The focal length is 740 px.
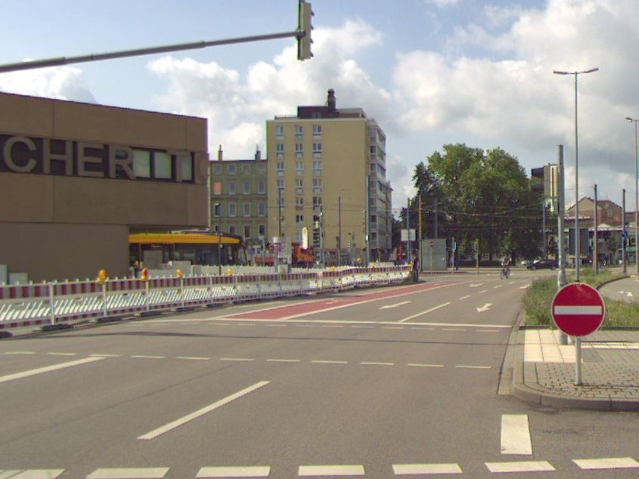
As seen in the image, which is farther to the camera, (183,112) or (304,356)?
(183,112)

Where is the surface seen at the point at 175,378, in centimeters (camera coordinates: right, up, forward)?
(-167, -159, 917)

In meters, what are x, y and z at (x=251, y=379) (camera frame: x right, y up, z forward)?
(-0.79, -1.61, 9.11)

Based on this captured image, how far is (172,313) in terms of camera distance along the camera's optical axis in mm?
20002

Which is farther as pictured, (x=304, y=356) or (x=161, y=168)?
(x=161, y=168)

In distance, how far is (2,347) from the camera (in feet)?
40.9

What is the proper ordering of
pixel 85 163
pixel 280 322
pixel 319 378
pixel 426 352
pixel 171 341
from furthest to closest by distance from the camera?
pixel 85 163 → pixel 280 322 → pixel 171 341 → pixel 426 352 → pixel 319 378

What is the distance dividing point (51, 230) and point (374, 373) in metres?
24.1

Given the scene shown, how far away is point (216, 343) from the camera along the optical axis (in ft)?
41.3

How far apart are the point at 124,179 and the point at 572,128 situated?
989 inches

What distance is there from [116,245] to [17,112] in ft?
19.9

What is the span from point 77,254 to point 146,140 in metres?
5.45

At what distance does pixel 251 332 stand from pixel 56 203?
62.0 feet

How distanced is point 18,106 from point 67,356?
2147 centimetres

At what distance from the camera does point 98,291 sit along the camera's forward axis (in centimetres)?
2054

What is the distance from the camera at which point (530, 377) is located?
814cm

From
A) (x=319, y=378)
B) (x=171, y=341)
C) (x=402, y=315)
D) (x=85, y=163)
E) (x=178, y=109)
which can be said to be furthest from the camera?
(x=178, y=109)

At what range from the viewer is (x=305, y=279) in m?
36.0

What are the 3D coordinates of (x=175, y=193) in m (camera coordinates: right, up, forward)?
(-6.07, 1.93, 33.66)

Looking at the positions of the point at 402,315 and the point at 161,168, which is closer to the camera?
the point at 402,315

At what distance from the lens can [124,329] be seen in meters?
15.2

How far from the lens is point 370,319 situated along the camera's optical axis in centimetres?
1701

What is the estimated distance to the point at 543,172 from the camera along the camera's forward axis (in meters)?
13.0
